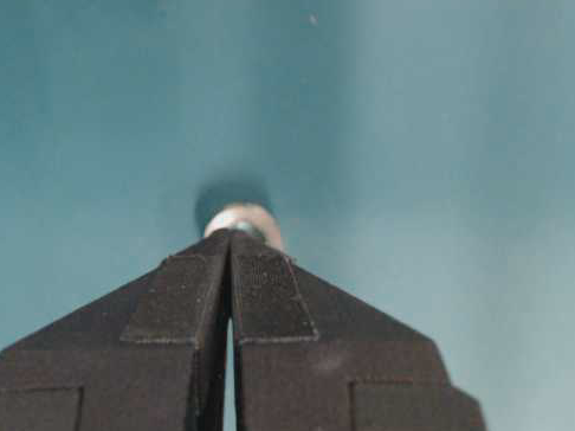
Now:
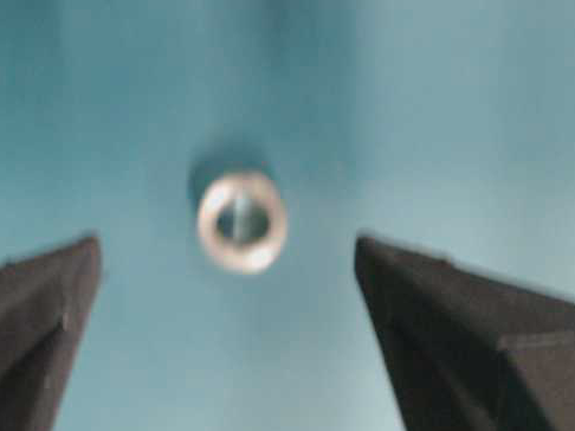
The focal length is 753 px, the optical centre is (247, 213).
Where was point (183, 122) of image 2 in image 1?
[191, 156]
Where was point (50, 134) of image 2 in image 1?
[71, 166]
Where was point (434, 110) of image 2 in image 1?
[414, 149]
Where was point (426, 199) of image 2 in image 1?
[407, 228]
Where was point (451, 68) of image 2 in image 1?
[429, 111]
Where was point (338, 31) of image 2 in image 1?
[329, 78]
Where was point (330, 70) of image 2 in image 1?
[322, 112]
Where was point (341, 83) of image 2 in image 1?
[331, 124]
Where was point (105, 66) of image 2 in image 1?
[122, 106]
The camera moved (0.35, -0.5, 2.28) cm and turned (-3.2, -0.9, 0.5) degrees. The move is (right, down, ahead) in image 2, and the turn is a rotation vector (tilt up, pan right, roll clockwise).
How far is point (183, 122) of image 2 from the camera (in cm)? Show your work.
Match in image 1: (191, 156)
Lens distortion: small
Without the rotation = (191, 156) rotated by (3.2, 0.9, -0.5) degrees = (202, 114)
Shift in x = 202 - 183 = 19 px
Pixels from centre = 202 - 247 = -45 px
Depth = (focal length * move right - pixels from centre * move ahead) / shift = (753 * 0.35 - (-45) * 2.28) / 19 = (263.55 - (-102.6)) / 19 = 366.15 / 19 = 19.3 cm
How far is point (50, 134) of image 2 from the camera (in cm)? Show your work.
Match in image 1: (71, 166)
Lens distortion: small
Without the rotation = (71, 166) rotated by (3.2, 0.9, -0.5) degrees = (82, 125)
Shift in x = 82 - 50 = 32 px
Pixels from centre = 82 - 247 = -165 px
Depth = (focal length * move right - pixels from centre * move ahead) / shift = (753 * 0.35 - (-165) * 2.28) / 32 = (263.55 - (-376.2)) / 32 = 639.75 / 32 = 20.0 cm
